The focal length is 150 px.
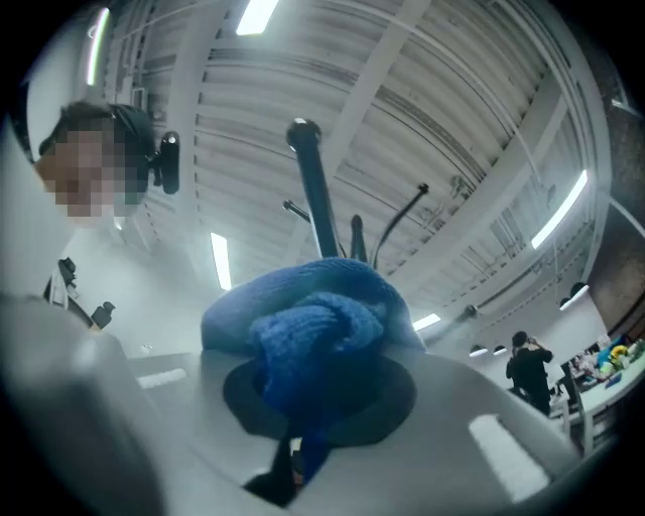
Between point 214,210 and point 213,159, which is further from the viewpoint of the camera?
point 214,210

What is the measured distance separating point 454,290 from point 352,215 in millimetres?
2593

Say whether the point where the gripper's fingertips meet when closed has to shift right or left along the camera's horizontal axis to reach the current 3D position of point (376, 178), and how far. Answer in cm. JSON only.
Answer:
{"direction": "right", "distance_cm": 51.4}

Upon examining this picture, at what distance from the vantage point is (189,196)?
160.6 cm

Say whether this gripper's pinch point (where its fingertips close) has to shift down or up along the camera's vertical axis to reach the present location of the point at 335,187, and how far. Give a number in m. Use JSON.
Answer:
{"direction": "up", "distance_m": 0.755}

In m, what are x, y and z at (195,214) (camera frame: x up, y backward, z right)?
(0.620, -1.849, -1.978)

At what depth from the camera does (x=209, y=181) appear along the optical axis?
5.108ft

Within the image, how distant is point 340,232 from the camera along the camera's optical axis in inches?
74.52

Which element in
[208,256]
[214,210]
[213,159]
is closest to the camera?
[213,159]

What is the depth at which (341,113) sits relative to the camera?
0.847 m

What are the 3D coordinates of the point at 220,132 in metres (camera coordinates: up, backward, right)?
(1.295, -1.152, -1.113)

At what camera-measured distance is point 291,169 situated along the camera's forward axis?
4.664 ft

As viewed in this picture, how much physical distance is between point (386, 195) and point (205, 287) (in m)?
3.631

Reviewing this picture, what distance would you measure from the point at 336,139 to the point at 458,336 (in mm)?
6545

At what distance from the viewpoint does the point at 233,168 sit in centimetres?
143.8

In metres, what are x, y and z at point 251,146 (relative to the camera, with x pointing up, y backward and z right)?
(1.108, -1.271, -0.758)

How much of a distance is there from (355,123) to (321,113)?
0.379m

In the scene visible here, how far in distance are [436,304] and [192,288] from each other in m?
5.198

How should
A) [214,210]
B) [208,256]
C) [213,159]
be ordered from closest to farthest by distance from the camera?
[213,159] < [214,210] < [208,256]

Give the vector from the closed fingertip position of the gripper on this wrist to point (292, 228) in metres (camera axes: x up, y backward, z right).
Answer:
(0.401, -1.827, -0.420)

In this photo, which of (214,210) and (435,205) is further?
(214,210)

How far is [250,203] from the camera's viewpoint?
1732 mm

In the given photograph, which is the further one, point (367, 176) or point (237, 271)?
point (237, 271)

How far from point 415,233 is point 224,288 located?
2799mm

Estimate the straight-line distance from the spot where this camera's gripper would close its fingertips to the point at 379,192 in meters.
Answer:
1.645

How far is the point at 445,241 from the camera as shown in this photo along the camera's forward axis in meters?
1.511

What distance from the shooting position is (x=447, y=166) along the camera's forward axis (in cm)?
115.4
